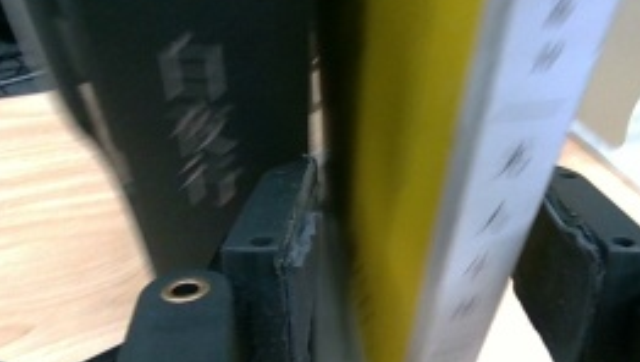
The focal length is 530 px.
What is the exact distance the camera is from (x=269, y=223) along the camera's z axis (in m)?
0.083

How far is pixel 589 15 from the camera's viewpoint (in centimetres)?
5.9

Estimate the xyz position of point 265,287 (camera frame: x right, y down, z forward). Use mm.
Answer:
(-8, 15, 77)

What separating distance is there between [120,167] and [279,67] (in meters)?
0.038

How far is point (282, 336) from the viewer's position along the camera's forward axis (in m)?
0.080

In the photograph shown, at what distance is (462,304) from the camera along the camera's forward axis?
0.294 feet

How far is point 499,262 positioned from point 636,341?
0.077 feet

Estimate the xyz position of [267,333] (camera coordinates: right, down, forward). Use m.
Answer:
(-0.008, 0.023, 0.080)

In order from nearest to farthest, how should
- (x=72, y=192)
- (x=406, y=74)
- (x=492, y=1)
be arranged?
(x=492, y=1) → (x=406, y=74) → (x=72, y=192)

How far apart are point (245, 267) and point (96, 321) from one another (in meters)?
0.161

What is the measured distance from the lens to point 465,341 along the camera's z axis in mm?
97

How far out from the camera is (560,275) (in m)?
0.081

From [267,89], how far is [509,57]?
48 millimetres

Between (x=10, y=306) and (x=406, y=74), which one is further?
(x=10, y=306)

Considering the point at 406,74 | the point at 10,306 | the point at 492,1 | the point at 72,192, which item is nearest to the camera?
the point at 492,1

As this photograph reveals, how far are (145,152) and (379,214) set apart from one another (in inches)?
1.77

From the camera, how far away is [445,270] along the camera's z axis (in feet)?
0.272

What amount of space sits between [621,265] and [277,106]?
64mm

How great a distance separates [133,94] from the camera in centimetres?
9.5

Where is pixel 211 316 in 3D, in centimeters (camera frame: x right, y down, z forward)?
(-1.4, 1.7, 6.9)

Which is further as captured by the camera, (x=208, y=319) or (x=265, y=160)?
(x=265, y=160)

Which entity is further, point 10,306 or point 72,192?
point 72,192

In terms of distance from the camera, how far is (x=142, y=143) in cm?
10.1
